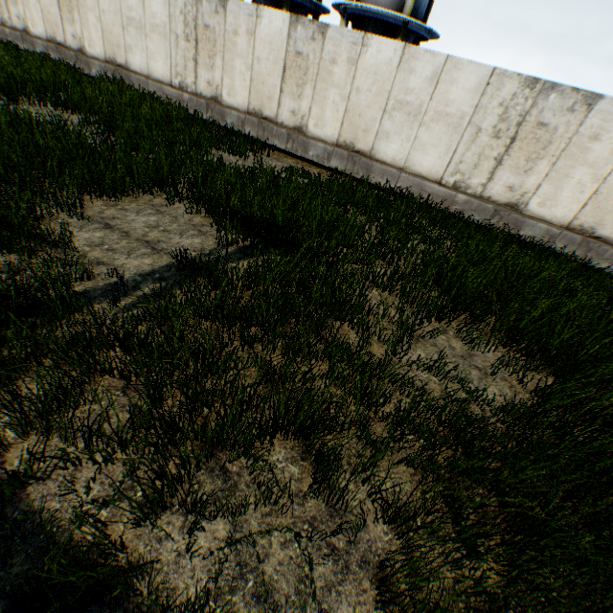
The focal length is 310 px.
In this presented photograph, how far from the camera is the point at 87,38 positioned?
12.9m

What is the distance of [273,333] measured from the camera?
3461 mm

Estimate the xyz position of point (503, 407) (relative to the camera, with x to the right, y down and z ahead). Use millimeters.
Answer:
(2236, 1148, 3482)

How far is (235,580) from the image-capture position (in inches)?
79.6

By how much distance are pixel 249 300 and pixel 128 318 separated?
4.87 ft

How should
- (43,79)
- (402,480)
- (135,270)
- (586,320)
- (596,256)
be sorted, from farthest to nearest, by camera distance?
(43,79)
(596,256)
(586,320)
(135,270)
(402,480)

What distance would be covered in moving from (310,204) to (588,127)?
725cm

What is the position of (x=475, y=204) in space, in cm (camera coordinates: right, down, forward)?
(517, -312, 938)

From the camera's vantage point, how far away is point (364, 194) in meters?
8.76

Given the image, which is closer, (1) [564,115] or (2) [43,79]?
(1) [564,115]

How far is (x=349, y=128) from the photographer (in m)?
10.0

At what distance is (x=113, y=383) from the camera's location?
2887 millimetres

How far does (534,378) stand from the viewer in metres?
4.44

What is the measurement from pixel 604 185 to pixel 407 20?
34.0 feet

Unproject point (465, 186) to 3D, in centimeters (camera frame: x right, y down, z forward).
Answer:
(482, -365, 931)

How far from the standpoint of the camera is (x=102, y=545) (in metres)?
2.00

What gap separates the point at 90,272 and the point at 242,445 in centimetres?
297

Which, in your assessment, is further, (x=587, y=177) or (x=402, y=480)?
(x=587, y=177)

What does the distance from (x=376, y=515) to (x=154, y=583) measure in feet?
5.21

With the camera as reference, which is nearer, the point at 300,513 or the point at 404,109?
the point at 300,513

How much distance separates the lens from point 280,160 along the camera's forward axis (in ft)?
34.9

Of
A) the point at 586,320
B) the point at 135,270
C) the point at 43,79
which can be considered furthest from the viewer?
the point at 43,79

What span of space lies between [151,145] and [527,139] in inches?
387
